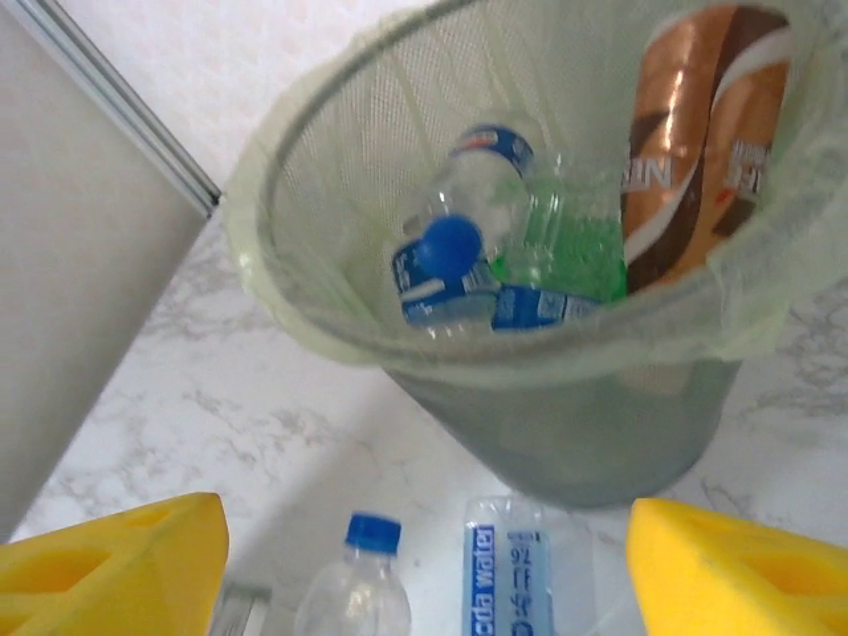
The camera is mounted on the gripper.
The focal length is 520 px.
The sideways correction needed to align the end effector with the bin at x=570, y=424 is 7 centimetres right.
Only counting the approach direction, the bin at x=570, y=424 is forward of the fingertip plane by 14 centimetres.
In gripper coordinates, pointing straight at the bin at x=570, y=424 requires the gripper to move down.
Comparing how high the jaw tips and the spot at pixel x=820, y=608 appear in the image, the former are higher.
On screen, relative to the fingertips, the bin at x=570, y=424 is higher.
